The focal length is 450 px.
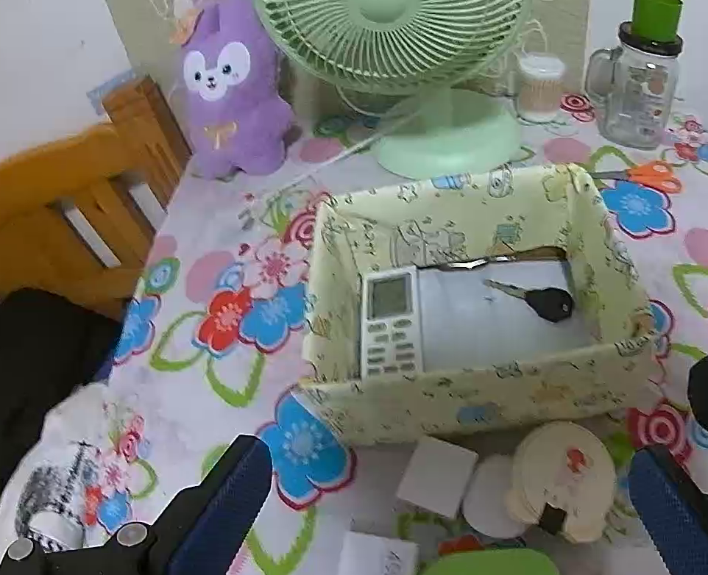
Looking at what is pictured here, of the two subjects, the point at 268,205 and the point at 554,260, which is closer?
the point at 554,260

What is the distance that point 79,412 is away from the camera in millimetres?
583

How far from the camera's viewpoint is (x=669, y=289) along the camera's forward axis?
319mm

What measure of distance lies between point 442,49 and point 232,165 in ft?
1.029

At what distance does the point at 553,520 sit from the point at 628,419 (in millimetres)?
102

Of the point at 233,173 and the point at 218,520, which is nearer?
the point at 218,520

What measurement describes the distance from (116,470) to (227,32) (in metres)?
0.463

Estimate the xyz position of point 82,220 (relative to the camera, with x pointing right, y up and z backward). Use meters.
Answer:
(-0.508, 0.127, -0.722)

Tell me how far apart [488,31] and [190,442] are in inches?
15.83

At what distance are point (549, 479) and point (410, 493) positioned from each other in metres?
0.087

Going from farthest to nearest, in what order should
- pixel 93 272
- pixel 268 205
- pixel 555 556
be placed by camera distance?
1. pixel 93 272
2. pixel 268 205
3. pixel 555 556

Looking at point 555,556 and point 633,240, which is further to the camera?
point 633,240

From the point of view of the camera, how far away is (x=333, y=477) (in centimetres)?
30.0

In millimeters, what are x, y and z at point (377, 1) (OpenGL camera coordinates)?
(6, 206, -279)

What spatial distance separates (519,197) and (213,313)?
29.4 cm

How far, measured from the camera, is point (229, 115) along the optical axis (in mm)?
483

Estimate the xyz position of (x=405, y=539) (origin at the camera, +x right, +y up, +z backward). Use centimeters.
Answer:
(2.8, -16.4, -26.2)

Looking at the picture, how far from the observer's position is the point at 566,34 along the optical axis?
0.471 meters

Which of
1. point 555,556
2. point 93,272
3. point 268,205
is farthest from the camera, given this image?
point 93,272

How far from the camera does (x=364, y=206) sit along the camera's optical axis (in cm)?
32.7

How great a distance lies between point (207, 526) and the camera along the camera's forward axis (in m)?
0.083

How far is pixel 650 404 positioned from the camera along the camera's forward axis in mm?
269

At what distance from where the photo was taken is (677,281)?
1.056 ft
